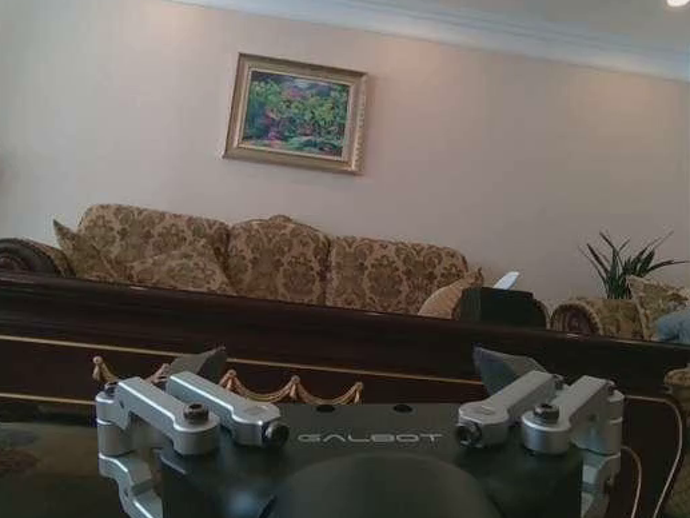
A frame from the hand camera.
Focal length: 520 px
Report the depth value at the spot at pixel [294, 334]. ~3 feet.
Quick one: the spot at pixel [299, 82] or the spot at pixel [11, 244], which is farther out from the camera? The spot at pixel [299, 82].
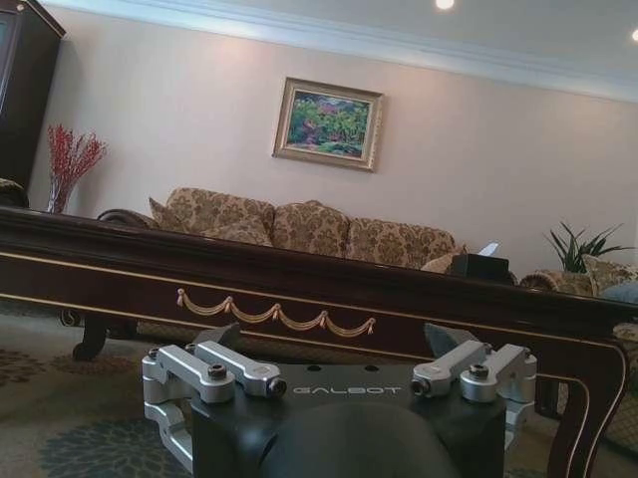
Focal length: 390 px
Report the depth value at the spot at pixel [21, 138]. ~9 feet.
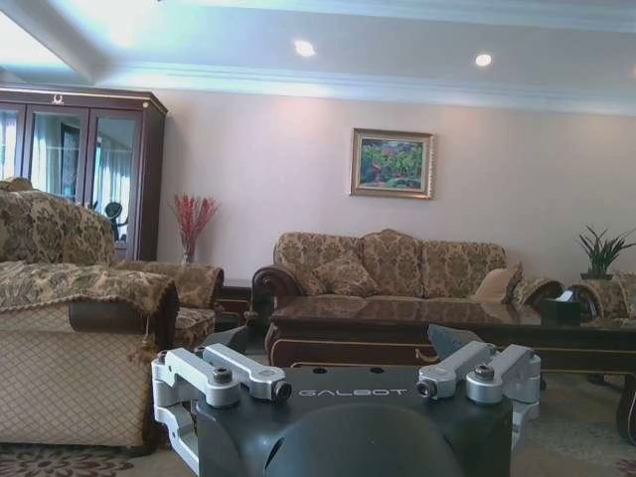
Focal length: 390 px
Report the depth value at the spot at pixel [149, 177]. ~11 feet.
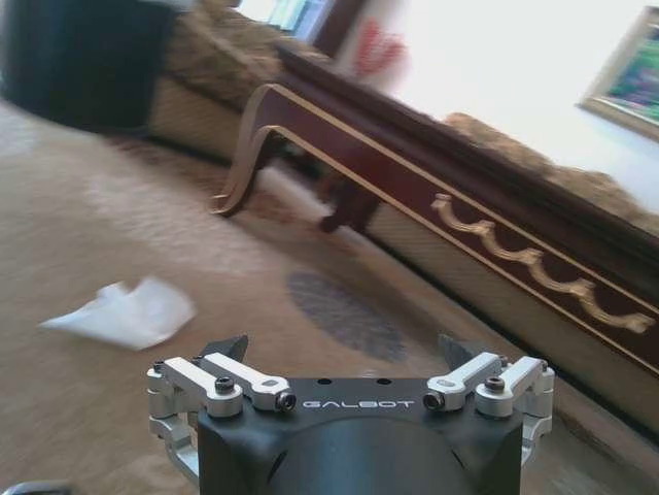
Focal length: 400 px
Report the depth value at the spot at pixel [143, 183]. ~4 feet.
